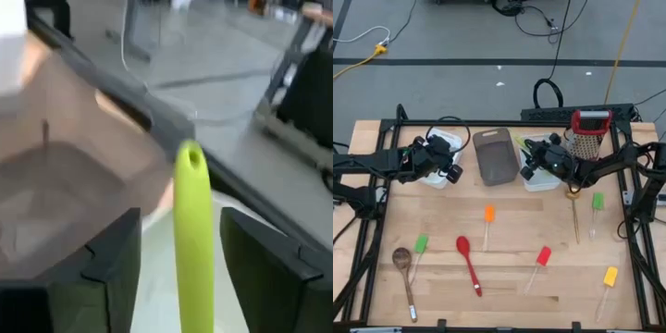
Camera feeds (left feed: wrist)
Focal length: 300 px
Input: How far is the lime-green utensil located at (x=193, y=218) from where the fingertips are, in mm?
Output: Close to 20 millimetres.
